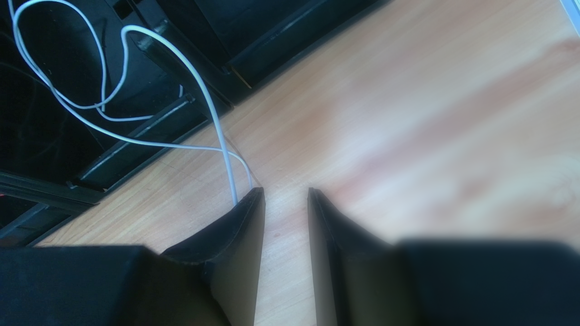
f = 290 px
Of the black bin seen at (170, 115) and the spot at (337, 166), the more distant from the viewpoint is the spot at (337, 166).
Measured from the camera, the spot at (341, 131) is 20.6 centimetres away.
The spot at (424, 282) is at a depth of 3.1 centimetres.
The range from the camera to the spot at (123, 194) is 23.3 centimetres.
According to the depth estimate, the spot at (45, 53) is 21.3 centimetres from the camera.
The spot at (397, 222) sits 21.6 centimetres from the camera.
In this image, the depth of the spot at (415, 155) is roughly 20.5 centimetres.
